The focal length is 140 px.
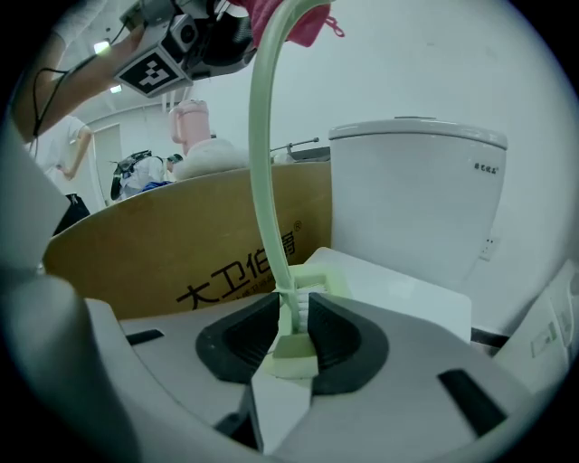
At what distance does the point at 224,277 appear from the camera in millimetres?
301

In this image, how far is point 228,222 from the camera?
0.283m

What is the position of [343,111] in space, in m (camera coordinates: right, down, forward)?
(0.195, -0.439, 0.402)

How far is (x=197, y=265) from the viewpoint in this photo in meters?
0.251

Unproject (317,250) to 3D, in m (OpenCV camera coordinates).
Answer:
(0.071, 0.062, 0.358)

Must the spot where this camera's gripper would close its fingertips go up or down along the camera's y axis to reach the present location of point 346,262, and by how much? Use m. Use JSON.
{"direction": "down", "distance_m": 0.029}

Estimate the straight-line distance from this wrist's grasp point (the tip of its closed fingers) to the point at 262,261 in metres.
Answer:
0.285

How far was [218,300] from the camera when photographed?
0.296 metres

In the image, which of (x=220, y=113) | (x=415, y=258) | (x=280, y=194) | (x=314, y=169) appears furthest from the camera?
(x=220, y=113)

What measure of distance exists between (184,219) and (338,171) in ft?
1.142

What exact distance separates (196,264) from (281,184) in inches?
11.26

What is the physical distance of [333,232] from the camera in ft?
1.251

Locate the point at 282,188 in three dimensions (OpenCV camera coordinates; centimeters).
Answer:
(-2.5, -11.0, 37.0)

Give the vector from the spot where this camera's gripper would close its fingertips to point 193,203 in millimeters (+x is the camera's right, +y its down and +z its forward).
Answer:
(-178, -98, 115)

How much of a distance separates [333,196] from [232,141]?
44.66 inches

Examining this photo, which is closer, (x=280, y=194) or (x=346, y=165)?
(x=346, y=165)

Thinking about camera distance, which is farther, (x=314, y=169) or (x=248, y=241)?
(x=314, y=169)

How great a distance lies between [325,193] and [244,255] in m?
0.378

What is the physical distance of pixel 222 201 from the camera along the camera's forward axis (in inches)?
10.25

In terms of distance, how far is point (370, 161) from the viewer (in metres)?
0.241

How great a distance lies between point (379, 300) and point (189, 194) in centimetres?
39.8

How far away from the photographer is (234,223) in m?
0.294

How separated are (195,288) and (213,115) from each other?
5.918ft

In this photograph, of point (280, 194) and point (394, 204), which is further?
point (280, 194)

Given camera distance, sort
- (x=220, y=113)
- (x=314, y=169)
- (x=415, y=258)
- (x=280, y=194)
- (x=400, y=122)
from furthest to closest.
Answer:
(x=220, y=113)
(x=314, y=169)
(x=280, y=194)
(x=415, y=258)
(x=400, y=122)

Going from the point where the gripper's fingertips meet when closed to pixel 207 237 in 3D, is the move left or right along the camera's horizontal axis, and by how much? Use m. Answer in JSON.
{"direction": "left", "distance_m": 0.168}

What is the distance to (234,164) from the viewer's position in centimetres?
26.5
